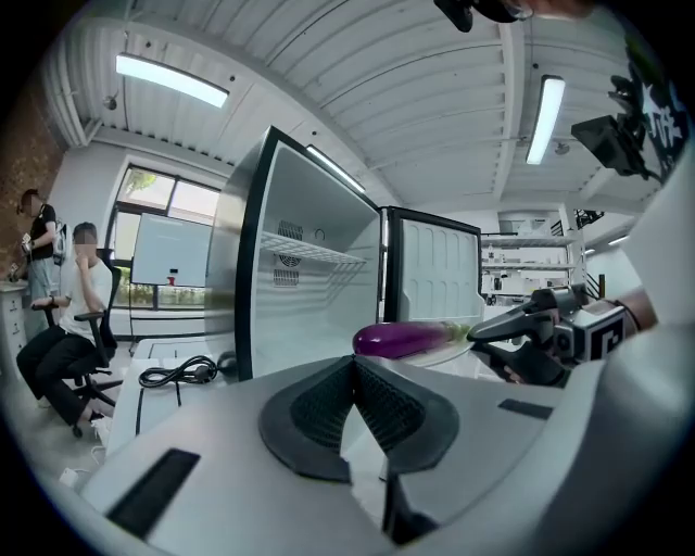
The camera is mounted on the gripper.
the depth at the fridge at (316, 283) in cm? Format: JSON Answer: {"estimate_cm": 59}
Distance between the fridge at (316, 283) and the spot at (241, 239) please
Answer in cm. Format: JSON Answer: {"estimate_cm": 40}
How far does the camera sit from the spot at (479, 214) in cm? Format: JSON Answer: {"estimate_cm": 309}
